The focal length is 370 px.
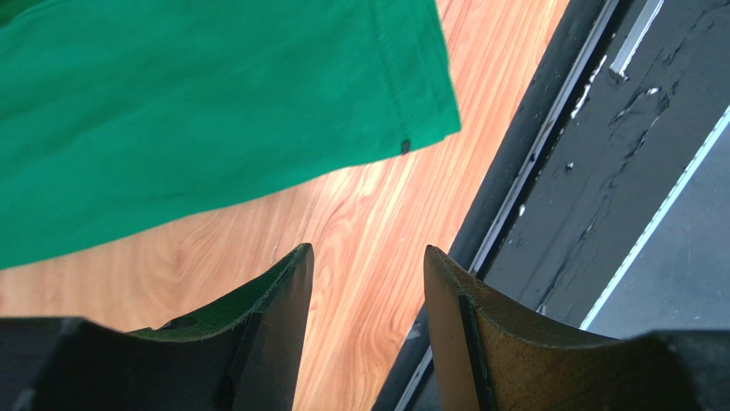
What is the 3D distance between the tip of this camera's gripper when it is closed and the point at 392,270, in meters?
0.12

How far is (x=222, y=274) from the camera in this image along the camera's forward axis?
0.23m

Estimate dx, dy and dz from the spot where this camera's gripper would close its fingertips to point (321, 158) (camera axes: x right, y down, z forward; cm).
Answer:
(-2.8, -4.8, 6.6)

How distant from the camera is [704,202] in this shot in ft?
0.97

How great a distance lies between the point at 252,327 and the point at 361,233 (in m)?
0.17

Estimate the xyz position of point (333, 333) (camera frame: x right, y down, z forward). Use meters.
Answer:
(-0.027, 0.091, 0.273)

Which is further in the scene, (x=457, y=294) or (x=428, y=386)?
(x=428, y=386)

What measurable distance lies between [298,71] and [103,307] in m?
0.18

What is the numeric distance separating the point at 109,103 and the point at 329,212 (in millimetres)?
126

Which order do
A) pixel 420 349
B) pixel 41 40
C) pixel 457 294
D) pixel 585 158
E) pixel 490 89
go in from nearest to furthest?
pixel 457 294 → pixel 41 40 → pixel 490 89 → pixel 585 158 → pixel 420 349

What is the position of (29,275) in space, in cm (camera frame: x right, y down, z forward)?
(-19.2, 3.7, 20.6)

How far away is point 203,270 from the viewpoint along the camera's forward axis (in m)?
0.23

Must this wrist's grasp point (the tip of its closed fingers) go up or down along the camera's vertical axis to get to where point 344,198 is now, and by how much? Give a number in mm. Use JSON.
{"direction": "up", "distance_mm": 25}

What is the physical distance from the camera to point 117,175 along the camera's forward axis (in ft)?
0.62

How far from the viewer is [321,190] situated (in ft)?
0.74

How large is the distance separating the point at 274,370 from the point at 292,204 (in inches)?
5.56

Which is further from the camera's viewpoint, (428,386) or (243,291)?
(428,386)

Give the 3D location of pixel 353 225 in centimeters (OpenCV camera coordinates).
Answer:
(-1.0, 1.1, 24.0)

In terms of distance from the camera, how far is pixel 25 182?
18.2 cm

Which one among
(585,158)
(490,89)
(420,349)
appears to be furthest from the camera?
(420,349)

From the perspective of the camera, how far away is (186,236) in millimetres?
217

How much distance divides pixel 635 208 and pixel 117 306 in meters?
0.37

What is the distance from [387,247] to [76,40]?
0.642ft

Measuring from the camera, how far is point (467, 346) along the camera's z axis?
0.273 feet

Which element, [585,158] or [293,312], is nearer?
[293,312]

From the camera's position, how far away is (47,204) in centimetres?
18.8

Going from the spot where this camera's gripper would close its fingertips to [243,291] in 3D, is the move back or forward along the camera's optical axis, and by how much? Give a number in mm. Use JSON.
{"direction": "back", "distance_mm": 54}
